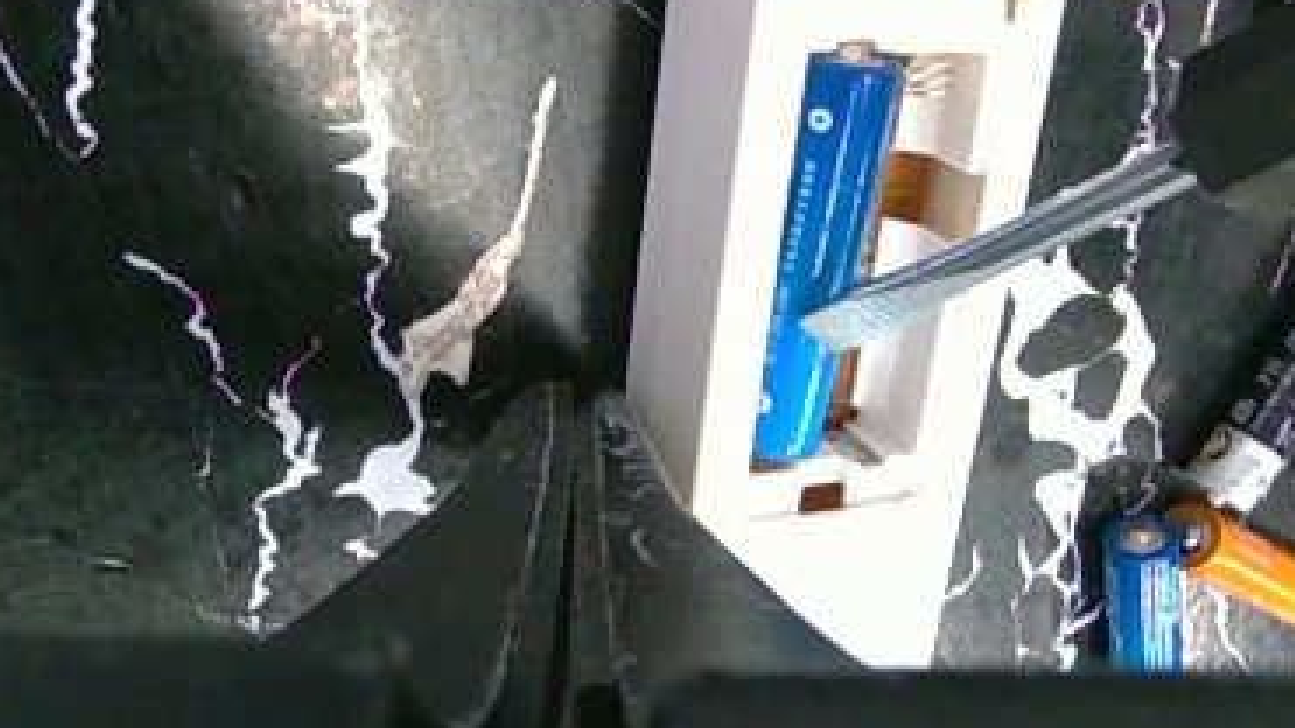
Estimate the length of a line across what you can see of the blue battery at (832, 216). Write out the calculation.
True size ≈ 4.4 cm
Edges: (795, 461), (858, 46)
Apparent size = √((858 − 795)² + (461 − 46)²) = 420 px
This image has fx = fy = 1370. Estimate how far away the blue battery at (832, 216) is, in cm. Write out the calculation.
Depth = focal length × true size ÷ apparent size = 1370 × 4.4 ÷ 420 = 14.4 cm
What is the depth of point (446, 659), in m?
0.076
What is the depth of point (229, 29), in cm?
12.4
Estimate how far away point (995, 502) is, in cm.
18.6
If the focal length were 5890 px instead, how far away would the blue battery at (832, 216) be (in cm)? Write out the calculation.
Depth = focal length × true size ÷ apparent size = 5890 × 4.4 ÷ 420 = 61.7 cm
